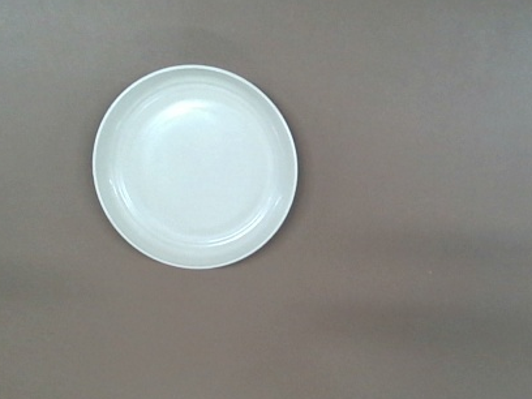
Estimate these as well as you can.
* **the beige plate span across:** 7.8 inches
